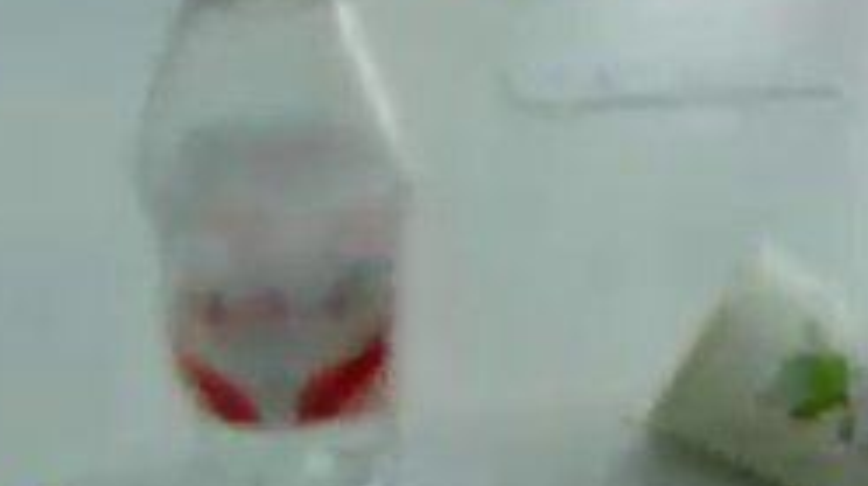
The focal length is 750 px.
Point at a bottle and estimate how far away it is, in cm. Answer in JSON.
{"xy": [274, 187], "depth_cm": 12.6}
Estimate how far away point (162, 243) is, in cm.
13.1
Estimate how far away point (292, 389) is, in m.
0.148
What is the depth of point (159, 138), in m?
0.123
